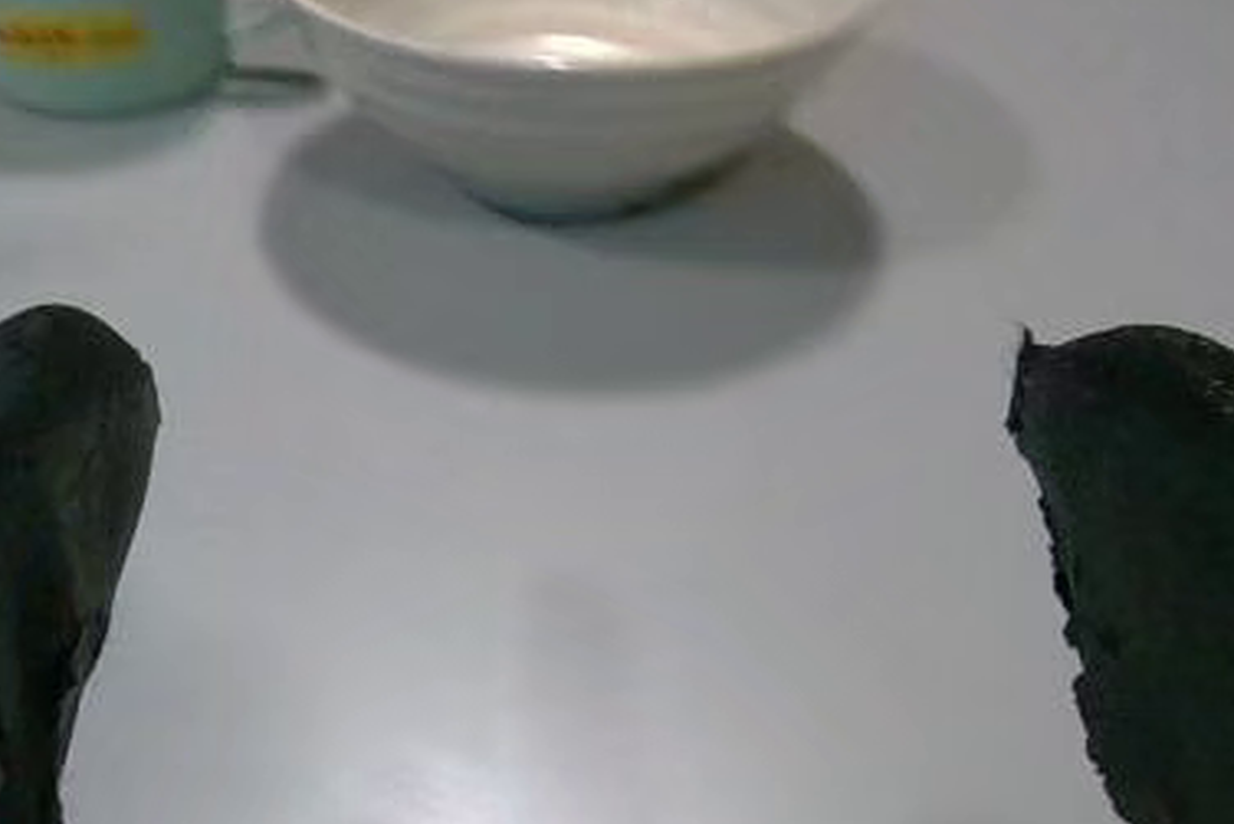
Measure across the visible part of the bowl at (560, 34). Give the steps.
Actual size ≈ 13.3 cm
Edges: (303, 34), (861, 34)
Size in pixels = 861 - 303 = 558 px
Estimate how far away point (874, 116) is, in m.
0.407
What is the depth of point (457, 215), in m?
0.360
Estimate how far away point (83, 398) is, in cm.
9.2
